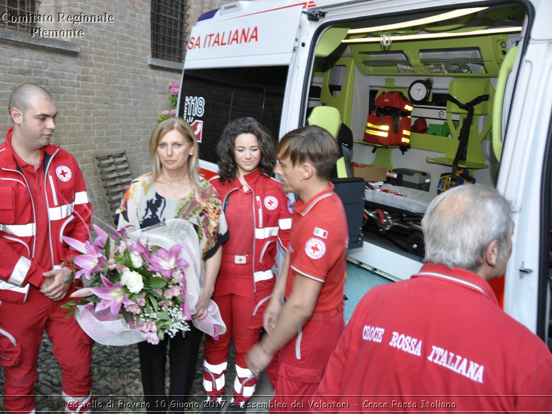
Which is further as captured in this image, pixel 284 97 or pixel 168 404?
pixel 284 97

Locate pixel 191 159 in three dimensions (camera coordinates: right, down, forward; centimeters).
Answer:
(-48, -27, 241)

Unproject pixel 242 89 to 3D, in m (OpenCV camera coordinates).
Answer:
(-0.30, -1.06, 3.83)

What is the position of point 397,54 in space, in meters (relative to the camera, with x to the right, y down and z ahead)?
(1.70, -2.14, 6.04)

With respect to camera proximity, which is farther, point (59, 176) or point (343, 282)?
point (59, 176)

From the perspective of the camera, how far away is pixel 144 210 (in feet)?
7.37

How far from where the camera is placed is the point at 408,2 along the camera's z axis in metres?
2.58

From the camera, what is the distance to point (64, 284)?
2.31 meters

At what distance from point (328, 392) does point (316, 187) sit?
0.88 meters

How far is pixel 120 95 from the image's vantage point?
6.95 metres

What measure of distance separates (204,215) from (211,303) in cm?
50

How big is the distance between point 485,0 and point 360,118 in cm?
479

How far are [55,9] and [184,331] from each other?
557 centimetres

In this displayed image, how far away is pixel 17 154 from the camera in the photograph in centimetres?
223

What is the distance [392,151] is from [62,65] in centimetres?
508

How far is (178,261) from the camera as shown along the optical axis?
1900 millimetres

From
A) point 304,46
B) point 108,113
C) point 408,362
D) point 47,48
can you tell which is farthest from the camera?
point 108,113

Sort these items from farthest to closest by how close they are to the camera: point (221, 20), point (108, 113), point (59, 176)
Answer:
point (108, 113), point (221, 20), point (59, 176)

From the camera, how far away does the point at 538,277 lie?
1.96 meters

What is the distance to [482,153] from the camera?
5757 millimetres

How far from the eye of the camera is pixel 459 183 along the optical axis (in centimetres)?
546

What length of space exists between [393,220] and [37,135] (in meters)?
3.63

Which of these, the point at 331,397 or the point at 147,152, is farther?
the point at 147,152
